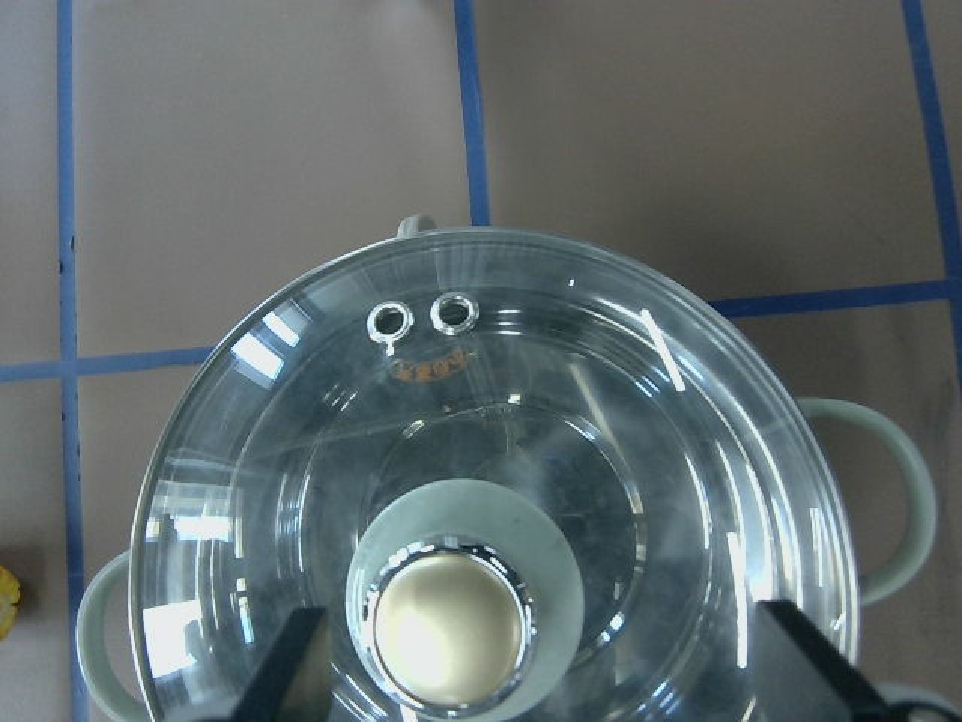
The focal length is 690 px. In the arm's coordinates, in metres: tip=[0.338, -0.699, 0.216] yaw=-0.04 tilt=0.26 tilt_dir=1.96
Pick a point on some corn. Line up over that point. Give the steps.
Corn: pixel (8, 582)
Spot straight below the gripper: (543, 588)
Gap right in the picture: about -0.301 m
Gap up in the picture: about -0.026 m
Picture right, in the arm's axes = (cos(yaw), sin(yaw)) = (cos(-0.04), sin(-0.04)) = (0.999, -0.040)
Picture up, in the arm's axes = (-sin(yaw), cos(yaw)) = (0.040, 0.999)
Move = gap right * picture right + gap up * picture up = -0.301 * (0.999, -0.040) + (-0.026) * (0.040, 0.999) = (-0.302, -0.014) m
Goal = tip + move = (0.338, -0.699) + (-0.302, -0.014) = (0.036, -0.713) m
Length of the move = sqrt((-0.302)^2 + (-0.014)^2) = 0.302 m
Lined up before moving (within 0.02 m)? 0.302 >= 0.02, so no
